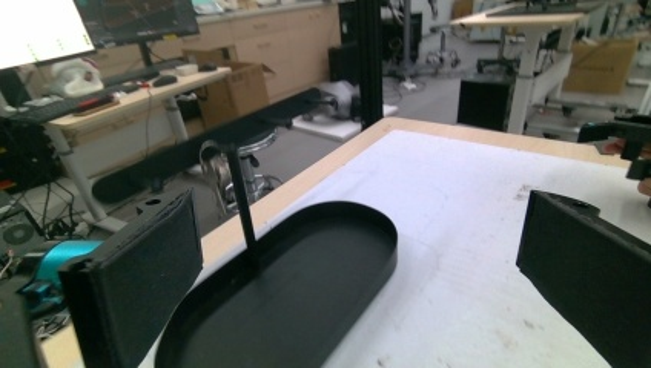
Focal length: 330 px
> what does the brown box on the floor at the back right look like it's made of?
cardboard
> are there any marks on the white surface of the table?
yes, it has some faint dark smudges and scuffs on it.
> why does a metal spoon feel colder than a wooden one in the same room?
metal conducts heat away from your hand faster than wood does.
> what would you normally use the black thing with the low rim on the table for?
holding or carrying small items
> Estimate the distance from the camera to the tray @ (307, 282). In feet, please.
1.3
